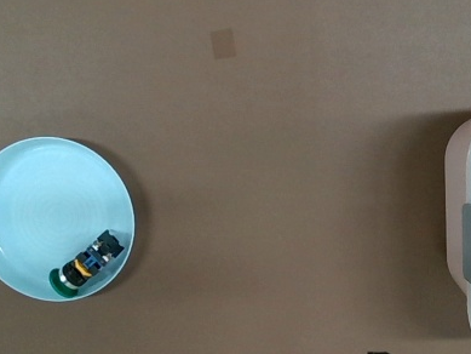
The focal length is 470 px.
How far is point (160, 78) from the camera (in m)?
0.508
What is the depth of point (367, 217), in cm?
52.0
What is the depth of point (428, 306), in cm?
53.1
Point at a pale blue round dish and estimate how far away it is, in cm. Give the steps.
Location: (47, 194)
Edges: (52, 137), (52, 301)
Size in the image = 301 - 137 = 164 px
Real size: about 18.4 cm
Depth = focal length * real size / size in the image = 470 * 18.4 / 164 = 52.7 cm
